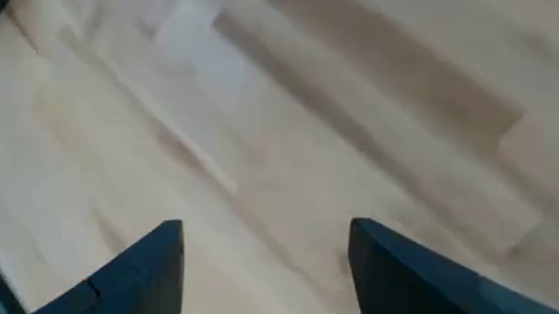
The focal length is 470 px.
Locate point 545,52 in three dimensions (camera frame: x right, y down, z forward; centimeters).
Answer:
(17.1, -6.8, 32.1)

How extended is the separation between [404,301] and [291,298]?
27.9cm

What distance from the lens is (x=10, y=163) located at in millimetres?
446

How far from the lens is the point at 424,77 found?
0.341 metres

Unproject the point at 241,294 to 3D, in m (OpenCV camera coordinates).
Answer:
(-0.030, 0.107, 0.361)

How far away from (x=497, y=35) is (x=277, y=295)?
240mm

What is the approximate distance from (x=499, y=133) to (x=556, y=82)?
4.6cm

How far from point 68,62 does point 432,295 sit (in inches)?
17.54

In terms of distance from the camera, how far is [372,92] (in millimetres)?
349

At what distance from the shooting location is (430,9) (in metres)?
0.344

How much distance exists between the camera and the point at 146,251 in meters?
0.084

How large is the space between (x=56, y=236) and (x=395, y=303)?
0.409m

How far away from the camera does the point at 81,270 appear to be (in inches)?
16.03

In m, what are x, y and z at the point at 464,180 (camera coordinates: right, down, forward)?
(0.122, 0.016, 0.326)

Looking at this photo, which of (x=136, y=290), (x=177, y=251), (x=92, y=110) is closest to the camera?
(x=136, y=290)

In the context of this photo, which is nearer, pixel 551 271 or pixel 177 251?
pixel 177 251

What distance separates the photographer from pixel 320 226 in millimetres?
350

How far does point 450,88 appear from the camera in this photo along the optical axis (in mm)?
335

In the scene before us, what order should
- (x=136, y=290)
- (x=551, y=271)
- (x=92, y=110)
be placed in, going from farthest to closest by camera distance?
(x=92, y=110) → (x=551, y=271) → (x=136, y=290)

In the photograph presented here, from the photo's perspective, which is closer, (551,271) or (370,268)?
(370,268)

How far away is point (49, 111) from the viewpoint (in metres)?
0.438

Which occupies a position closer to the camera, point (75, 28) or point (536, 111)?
point (536, 111)

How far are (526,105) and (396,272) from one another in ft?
0.916
